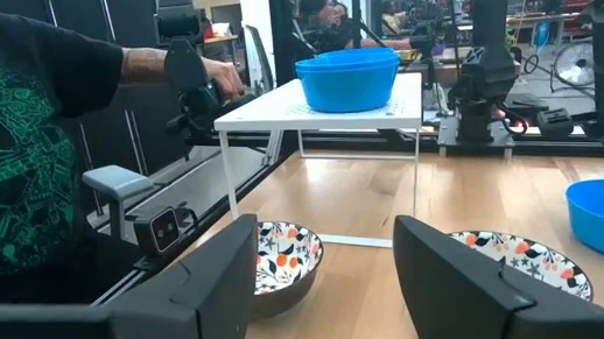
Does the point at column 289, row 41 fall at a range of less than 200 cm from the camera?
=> Yes.
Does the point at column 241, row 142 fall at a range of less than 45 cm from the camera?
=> No.
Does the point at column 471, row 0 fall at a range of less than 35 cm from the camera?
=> No.
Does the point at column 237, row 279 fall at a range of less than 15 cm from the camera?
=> Yes.
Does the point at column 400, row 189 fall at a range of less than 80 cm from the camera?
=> Yes.
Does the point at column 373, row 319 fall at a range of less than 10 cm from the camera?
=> No.
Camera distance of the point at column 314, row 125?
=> 42 cm.
